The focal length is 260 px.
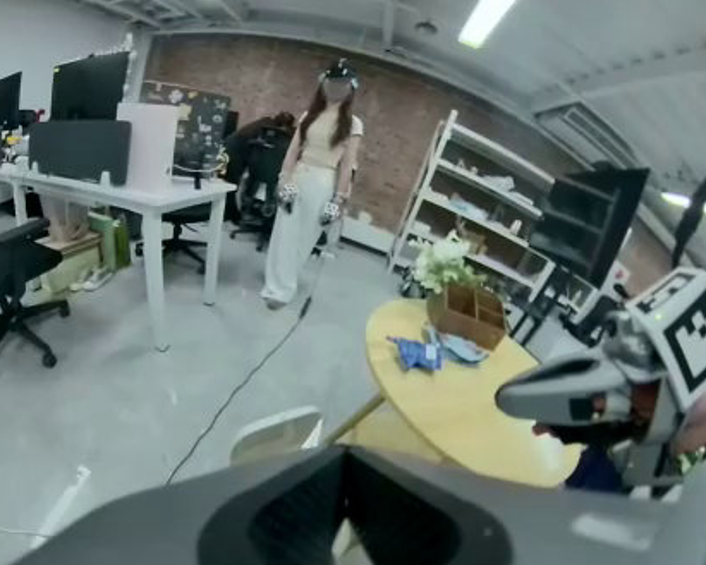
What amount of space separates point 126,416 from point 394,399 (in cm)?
106.4

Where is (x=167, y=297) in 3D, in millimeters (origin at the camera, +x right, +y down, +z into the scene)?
(-1191, 72, 1440)

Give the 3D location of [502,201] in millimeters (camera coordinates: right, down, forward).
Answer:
(2035, -1141, 3276)

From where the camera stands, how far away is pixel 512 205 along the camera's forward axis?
10.635ft

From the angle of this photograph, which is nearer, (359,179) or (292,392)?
(292,392)

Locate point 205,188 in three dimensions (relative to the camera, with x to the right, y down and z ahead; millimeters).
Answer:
(-689, -464, 1104)

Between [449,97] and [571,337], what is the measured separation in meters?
3.312

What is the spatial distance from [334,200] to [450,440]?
5.002ft

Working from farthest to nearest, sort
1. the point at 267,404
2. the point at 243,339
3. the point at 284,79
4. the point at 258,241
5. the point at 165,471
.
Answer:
the point at 284,79, the point at 258,241, the point at 243,339, the point at 267,404, the point at 165,471

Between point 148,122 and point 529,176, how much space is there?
3887mm

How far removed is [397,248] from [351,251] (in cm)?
62.5

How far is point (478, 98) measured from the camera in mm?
3006

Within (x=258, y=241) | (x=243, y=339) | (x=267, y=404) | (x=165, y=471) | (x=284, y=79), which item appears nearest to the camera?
(x=165, y=471)

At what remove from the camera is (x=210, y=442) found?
0.791m

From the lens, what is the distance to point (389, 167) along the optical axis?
3.446 meters

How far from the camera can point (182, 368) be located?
3.409ft

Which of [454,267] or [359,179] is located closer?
[454,267]

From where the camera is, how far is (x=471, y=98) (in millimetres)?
3015

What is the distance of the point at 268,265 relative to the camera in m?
1.778

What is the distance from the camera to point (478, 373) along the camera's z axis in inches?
21.30

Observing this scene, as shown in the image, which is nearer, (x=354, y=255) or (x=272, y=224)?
(x=272, y=224)

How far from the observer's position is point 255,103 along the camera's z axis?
3164mm

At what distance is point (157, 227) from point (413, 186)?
3.297 m
